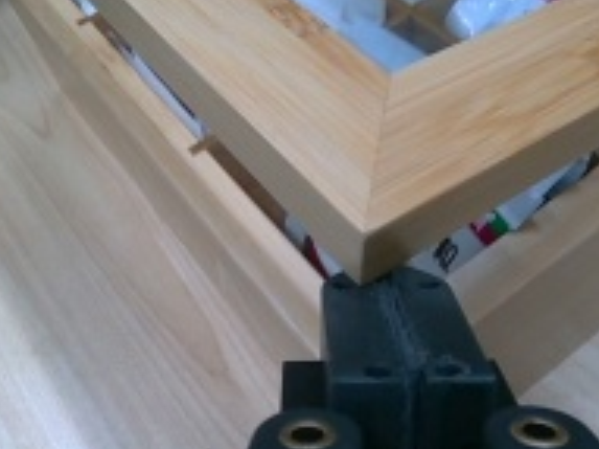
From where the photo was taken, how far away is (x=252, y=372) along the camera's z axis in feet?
0.699

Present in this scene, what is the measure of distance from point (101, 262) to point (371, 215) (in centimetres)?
18.3

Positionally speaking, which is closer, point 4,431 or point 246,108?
point 246,108

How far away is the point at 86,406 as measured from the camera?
0.217 m

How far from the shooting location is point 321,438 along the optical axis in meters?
0.071

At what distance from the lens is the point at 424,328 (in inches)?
3.34

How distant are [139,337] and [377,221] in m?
0.161

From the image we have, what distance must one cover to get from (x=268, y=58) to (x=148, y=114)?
0.254ft

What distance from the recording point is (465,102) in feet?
0.317

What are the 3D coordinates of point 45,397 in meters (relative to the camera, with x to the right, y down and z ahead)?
(-0.083, 0.057, 0.221)

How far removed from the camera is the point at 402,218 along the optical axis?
86 mm

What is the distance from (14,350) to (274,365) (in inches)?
3.65

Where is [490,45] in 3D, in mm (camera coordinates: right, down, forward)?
(30, -27, 106)

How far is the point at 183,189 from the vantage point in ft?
0.553

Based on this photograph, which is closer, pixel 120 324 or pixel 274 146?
pixel 274 146

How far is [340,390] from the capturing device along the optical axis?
7.6cm

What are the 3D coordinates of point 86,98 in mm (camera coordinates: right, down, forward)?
(-77, -45, 252)

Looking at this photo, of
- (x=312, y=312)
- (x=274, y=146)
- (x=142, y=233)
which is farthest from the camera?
(x=142, y=233)

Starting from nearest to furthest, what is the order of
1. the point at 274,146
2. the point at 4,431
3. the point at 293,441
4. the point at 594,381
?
the point at 293,441
the point at 274,146
the point at 594,381
the point at 4,431

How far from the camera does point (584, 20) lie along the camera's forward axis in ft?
0.360

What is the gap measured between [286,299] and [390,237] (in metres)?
0.051

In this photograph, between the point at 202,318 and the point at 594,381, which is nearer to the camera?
the point at 594,381

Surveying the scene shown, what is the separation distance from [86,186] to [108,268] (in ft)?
0.139
